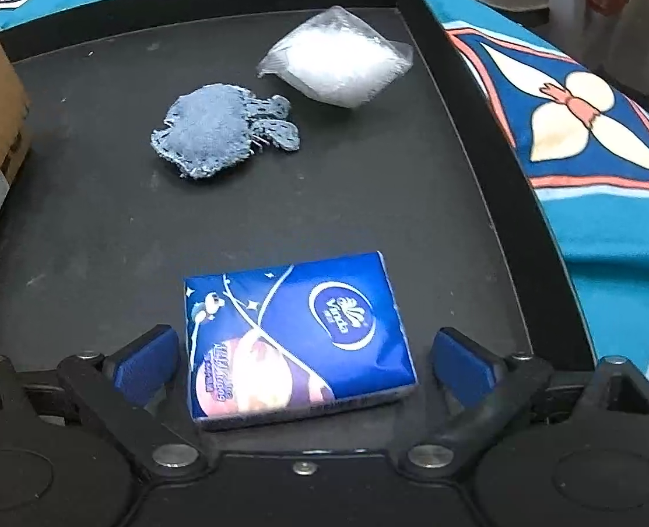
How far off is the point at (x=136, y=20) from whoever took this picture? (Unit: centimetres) 27.4 cm
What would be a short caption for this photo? Gripper over items in a tray
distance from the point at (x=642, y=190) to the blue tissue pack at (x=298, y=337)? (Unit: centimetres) 22.0 cm
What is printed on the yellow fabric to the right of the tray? The fabric is actually blue, not yellow, and it has a cream-petaled flower on it.
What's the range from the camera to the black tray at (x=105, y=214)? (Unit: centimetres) 18.4 cm
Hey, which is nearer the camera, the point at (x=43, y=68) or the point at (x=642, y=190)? The point at (x=642, y=190)
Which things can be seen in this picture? A blue printed packet, a fuzzy blue-grey item, a clear bag with something white inside, a dark tray, flowered fabric and a black gripper with blue pads.
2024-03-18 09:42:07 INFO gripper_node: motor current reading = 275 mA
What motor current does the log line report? 275 mA
